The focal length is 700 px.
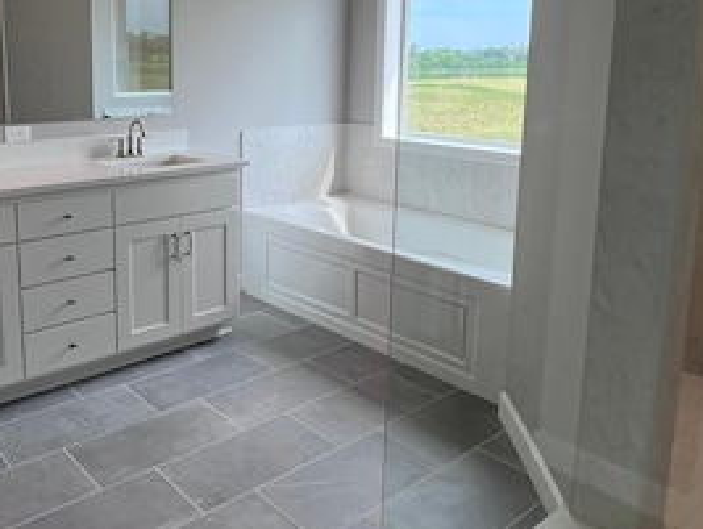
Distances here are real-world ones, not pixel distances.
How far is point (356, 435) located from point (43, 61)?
6.89ft

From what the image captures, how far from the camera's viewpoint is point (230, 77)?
3764 mm

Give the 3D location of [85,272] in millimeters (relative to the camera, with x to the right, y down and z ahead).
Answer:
(-1093, 28, 2738)

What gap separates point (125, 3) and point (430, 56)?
5.04 ft

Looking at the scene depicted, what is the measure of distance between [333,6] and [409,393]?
8.03 ft

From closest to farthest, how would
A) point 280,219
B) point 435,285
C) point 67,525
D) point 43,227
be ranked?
point 67,525
point 43,227
point 435,285
point 280,219

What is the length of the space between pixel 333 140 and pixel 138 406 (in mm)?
2263

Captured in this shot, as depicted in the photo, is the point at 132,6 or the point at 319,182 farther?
the point at 319,182

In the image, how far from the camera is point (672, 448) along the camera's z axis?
2216 millimetres

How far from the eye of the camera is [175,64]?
3.47 m

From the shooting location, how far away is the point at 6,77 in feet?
9.26

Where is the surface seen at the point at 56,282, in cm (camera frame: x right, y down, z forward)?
(-118, 7, 265)

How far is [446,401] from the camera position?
9.81 feet

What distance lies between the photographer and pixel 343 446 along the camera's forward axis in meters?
2.64

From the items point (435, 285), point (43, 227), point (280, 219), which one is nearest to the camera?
point (43, 227)

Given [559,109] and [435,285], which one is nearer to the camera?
[559,109]

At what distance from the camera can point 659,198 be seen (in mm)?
1825

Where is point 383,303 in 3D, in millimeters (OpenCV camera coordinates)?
(114, 159, 3366)

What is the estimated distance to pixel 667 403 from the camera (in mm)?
2004

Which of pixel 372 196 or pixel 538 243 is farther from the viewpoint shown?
pixel 372 196

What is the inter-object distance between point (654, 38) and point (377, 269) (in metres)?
1.76

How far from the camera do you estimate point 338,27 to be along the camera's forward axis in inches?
168

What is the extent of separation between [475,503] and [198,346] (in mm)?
1488
